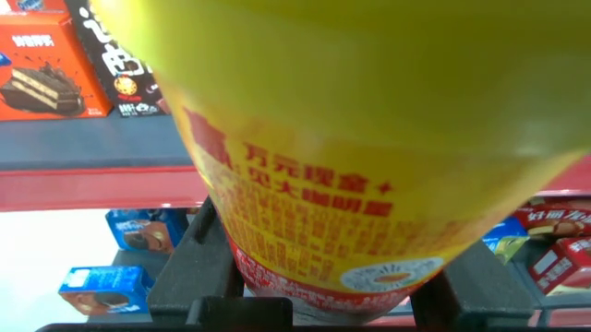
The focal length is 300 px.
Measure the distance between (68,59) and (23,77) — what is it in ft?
0.181

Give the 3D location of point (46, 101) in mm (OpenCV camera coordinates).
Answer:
(-258, -69, 311)

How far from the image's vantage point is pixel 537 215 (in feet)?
2.089

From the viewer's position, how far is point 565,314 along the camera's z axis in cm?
62.0

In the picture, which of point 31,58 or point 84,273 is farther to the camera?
point 84,273

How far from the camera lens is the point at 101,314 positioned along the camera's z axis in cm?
56.8

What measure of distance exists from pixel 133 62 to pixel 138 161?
0.314ft

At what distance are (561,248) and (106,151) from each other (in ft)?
2.498

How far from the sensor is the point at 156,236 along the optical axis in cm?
59.5

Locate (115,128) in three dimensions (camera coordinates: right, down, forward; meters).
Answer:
(-0.186, -0.041, 0.311)

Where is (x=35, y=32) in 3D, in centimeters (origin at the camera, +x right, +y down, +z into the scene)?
(-23.0, -12.0, 26.6)

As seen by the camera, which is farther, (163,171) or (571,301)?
(571,301)

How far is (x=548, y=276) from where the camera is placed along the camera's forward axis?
0.606 meters

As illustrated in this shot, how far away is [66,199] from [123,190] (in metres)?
0.056

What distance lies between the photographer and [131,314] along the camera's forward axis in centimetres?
56.4

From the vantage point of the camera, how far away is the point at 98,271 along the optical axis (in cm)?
55.0

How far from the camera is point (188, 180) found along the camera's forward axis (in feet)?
0.917

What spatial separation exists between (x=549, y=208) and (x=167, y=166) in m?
0.738

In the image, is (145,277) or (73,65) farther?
(145,277)

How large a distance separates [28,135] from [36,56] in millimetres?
81

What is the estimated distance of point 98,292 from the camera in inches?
20.61
